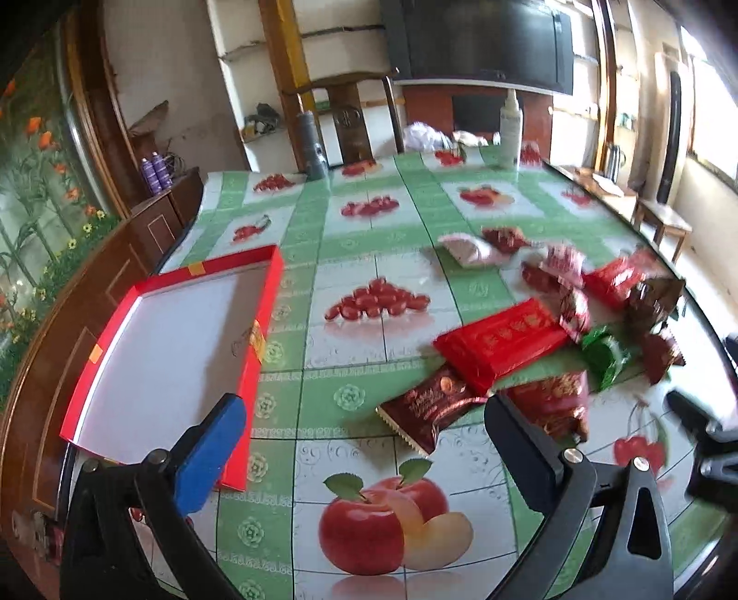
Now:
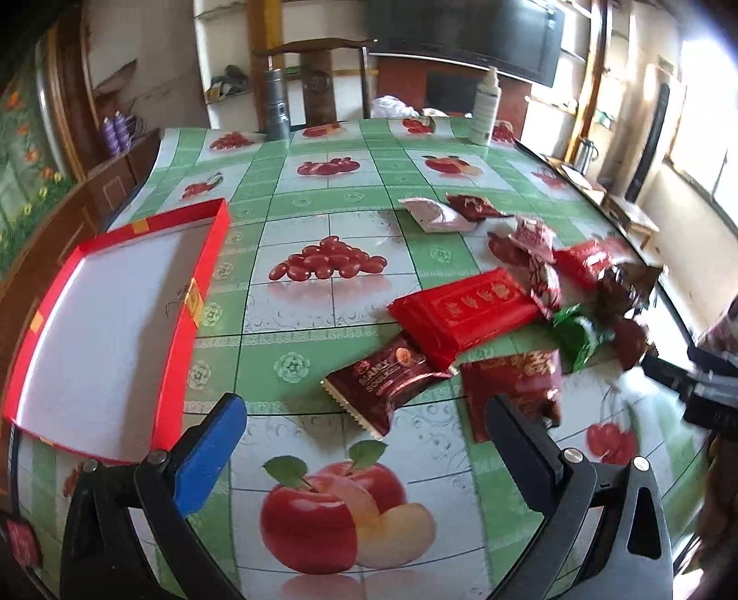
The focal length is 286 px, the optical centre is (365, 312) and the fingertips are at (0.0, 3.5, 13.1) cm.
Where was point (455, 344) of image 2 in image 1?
[492, 372]
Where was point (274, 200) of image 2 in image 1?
[322, 243]
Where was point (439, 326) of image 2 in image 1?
[478, 356]
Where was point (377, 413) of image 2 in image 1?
[424, 435]
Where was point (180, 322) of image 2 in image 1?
[247, 360]
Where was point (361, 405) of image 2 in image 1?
[410, 429]
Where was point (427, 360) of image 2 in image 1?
[468, 387]
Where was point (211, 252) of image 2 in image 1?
[269, 296]
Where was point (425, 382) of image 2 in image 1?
[466, 407]
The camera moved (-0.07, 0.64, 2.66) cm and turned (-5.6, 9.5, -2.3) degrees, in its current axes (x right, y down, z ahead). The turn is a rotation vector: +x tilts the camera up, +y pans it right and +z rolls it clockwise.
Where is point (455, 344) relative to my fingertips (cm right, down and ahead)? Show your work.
Same point in image 1: (492, 372)
Lens distortion: too large to triangulate
Estimated depth ~ 16.6 cm
Right of the camera ~ 5.5 cm
Down from the camera ~ 1.9 cm
Offset = (right, down, depth) - fingertips = (5.5, 1.9, 16.6) - (0.0, 3.5, 13.1) = (5.5, -1.6, 3.5) cm
Would the fingertips close on that exact spot? no
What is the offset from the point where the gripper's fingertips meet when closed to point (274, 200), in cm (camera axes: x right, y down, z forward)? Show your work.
Same point in image 1: (322, 243)
Lens distortion: small
With the camera's turn undone = (322, 243) rotated by (5.6, -9.5, 2.3) degrees = (273, 206)
Parallax in y = 206 - 200 = 6 px, too small to triangulate
Estimated depth ~ 30.3 cm
Right of the camera ~ -10.7 cm
Down from the camera ~ -13.2 cm
Offset = (right, down, depth) - fingertips = (-10.7, -13.2, 30.3) - (0.0, 3.5, 13.1) = (-10.7, -16.7, 17.2) cm
Would the fingertips close on that exact spot? no
